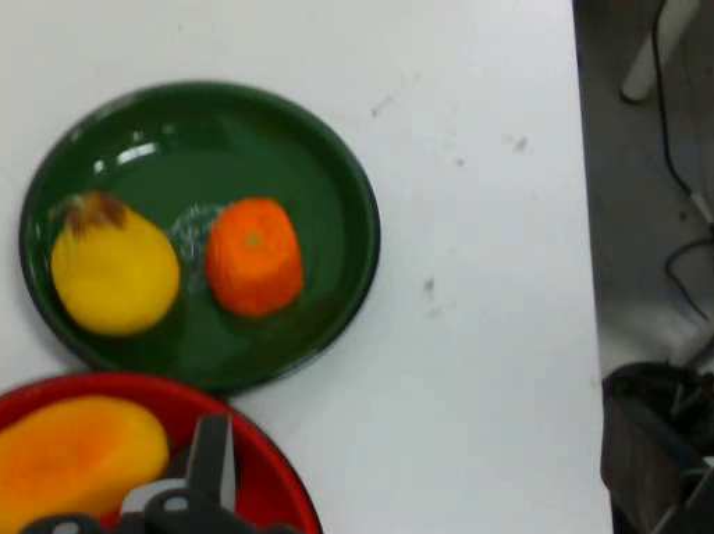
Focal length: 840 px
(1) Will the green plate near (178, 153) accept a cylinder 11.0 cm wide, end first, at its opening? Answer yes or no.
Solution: Yes.
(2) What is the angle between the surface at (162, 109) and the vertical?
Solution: Approximately 41 deg.
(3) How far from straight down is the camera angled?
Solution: Approximately 30 deg.
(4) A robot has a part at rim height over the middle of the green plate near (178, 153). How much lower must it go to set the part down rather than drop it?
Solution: Approximately 3.1 cm.
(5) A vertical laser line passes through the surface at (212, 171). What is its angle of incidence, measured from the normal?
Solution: Approximately 4 deg.
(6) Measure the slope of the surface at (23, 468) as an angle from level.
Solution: Approximately 6 deg.
